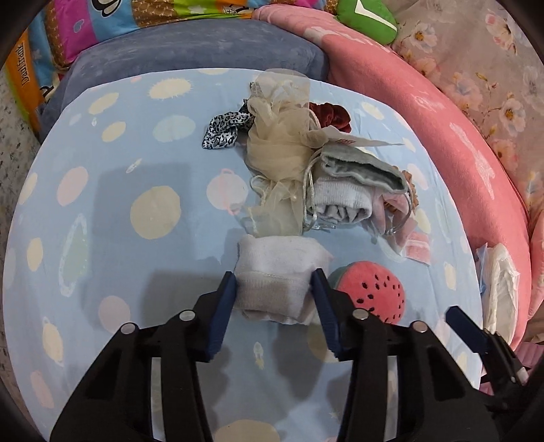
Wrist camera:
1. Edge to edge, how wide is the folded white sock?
It measures about 4.7 cm.
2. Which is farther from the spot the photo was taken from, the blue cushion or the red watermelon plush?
That's the blue cushion.
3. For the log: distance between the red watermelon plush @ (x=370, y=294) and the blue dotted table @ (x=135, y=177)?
Around 21.5 cm.
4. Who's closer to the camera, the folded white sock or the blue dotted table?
The folded white sock, by the look of it.
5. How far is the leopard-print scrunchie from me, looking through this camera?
Looks like 18.2 cm.
